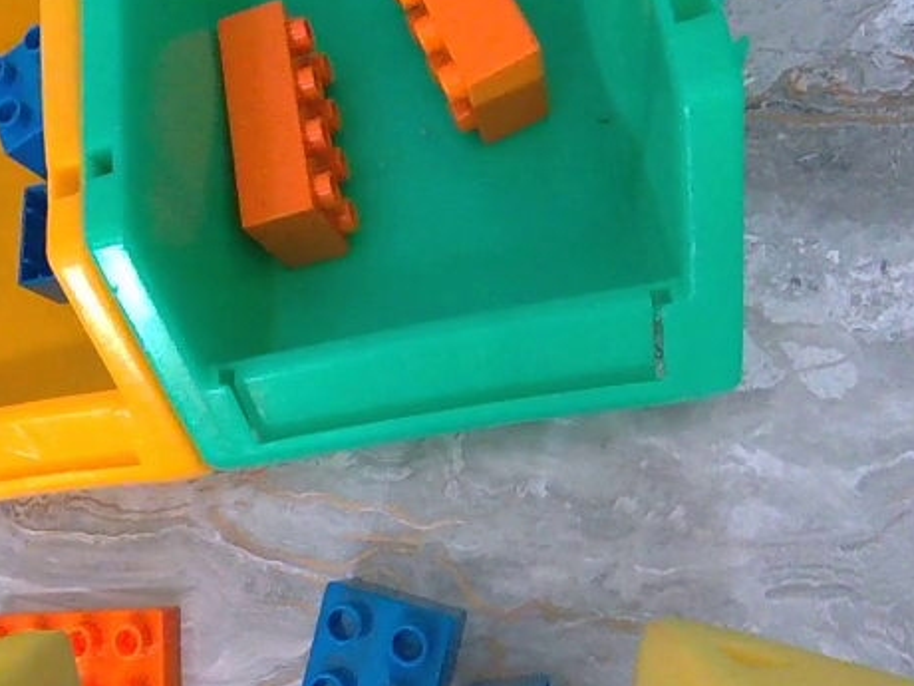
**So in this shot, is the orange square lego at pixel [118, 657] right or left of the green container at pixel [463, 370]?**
left

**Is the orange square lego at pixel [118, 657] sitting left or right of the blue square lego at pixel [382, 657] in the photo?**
left

